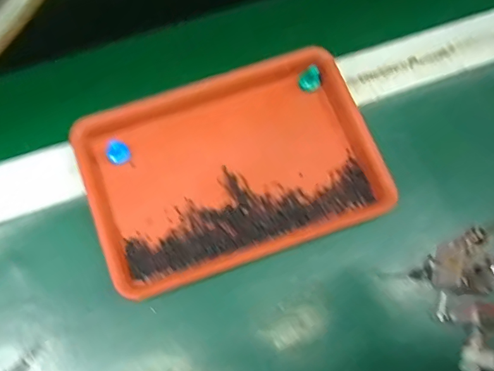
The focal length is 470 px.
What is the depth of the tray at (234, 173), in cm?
39.6
